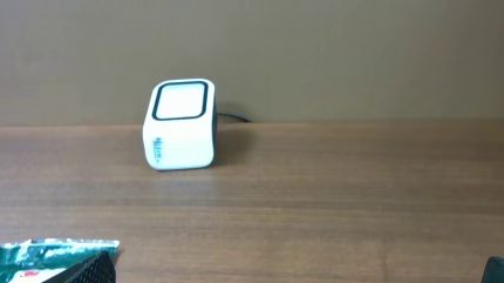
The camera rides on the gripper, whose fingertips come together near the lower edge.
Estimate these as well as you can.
(1) how far left-right is the long green packet at column 5, row 267 relative to the hand
Report lengths in inches.
Solution: 10.8 in left.
(2) what's the forward distance to the long green packet at column 5, row 267 from the fingertips along the gripper's axis
Report lengths in inches.
Solution: 7.7 in.
